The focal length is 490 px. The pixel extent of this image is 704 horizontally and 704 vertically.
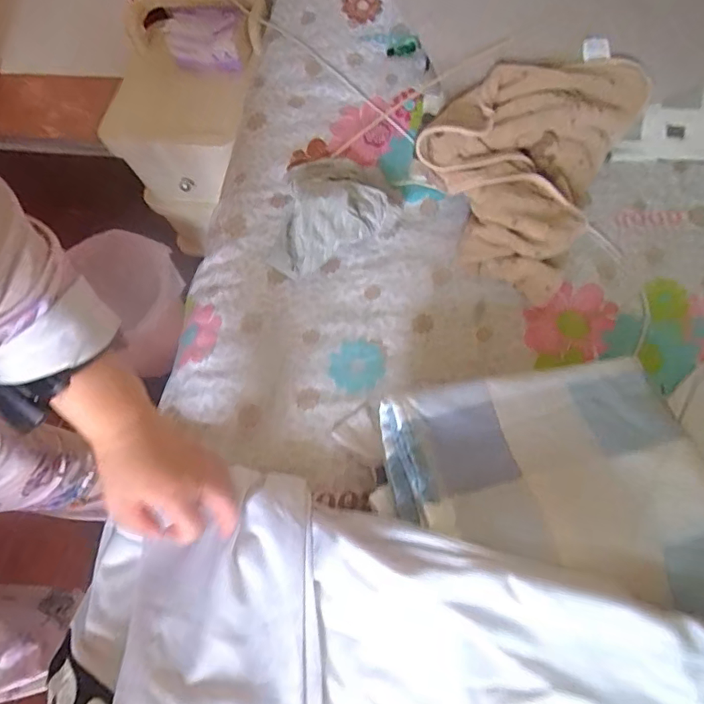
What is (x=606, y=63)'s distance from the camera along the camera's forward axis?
603 millimetres

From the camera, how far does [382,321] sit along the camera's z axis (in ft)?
1.920

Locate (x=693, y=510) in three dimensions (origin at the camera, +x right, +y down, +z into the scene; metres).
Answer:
(0.283, 0.131, 0.407)

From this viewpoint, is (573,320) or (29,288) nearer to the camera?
(29,288)

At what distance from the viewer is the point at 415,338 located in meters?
0.576

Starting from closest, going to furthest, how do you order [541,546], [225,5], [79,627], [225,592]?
[541,546]
[225,592]
[79,627]
[225,5]

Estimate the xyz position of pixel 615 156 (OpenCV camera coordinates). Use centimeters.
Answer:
(36.3, -27.0, 67.8)

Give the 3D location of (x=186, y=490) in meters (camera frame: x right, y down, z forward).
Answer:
(-0.133, 0.111, 0.395)

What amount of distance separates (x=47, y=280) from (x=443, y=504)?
1.101 ft

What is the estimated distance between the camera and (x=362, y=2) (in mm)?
792

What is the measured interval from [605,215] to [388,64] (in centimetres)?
39.8

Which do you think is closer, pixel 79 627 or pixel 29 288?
pixel 29 288

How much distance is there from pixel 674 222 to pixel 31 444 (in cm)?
86.5

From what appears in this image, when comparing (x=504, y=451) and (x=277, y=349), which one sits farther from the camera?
(x=277, y=349)

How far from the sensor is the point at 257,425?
0.534 metres

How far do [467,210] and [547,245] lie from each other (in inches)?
4.92

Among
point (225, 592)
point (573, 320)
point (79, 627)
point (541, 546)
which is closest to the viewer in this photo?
point (541, 546)

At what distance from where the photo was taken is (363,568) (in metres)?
0.397

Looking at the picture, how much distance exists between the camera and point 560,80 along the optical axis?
0.605 m

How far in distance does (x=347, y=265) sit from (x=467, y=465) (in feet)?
1.011

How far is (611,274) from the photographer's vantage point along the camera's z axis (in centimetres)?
60.3

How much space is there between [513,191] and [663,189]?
24.1 cm

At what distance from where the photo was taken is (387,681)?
0.395m
